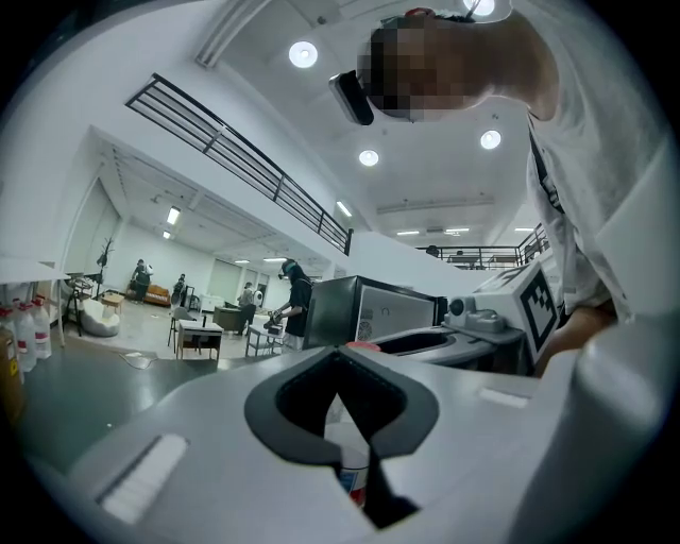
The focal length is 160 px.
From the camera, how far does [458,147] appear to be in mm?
3354

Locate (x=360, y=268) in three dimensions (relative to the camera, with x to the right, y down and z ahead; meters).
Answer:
(0.800, 0.019, 5.067)

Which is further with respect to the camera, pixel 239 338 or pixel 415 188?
pixel 415 188

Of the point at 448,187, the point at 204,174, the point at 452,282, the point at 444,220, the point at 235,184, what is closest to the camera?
the point at 204,174

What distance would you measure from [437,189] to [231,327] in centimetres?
860.6

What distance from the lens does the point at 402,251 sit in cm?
459.1

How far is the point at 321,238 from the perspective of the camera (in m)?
4.218

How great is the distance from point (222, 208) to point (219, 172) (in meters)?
0.926

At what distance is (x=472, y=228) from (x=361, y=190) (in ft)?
19.423

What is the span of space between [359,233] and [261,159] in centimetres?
377.5

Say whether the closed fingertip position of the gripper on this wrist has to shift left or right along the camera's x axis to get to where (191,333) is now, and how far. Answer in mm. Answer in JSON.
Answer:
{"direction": "left", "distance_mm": 2014}

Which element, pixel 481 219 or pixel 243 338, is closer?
pixel 243 338

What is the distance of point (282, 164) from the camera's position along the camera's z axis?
323.6 cm

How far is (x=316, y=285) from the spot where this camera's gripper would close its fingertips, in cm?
61.1

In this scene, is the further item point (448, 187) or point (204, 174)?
point (448, 187)

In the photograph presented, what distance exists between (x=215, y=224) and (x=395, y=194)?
6391 millimetres

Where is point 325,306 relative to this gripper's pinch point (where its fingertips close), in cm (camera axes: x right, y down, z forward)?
(-4.4, 8.7, 45.8)

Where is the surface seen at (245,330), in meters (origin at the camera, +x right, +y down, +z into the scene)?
(-3.105, 2.200, 4.920)

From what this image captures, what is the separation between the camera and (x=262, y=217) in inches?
106.19

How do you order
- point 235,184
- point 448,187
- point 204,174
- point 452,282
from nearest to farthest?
1. point 204,174
2. point 235,184
3. point 452,282
4. point 448,187

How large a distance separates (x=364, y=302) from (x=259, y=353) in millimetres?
3137

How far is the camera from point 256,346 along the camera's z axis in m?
2.639

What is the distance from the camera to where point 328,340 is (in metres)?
0.475

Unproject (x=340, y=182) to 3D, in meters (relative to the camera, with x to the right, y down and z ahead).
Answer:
(0.168, -2.949, 5.130)

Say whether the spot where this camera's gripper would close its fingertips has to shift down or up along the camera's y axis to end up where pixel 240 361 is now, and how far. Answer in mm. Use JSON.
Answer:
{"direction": "down", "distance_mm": 1505}

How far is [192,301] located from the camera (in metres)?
5.321

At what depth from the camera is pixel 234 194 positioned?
219.1 centimetres
